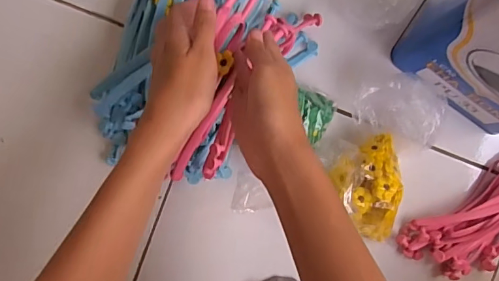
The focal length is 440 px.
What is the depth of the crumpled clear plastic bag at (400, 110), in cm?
48.9
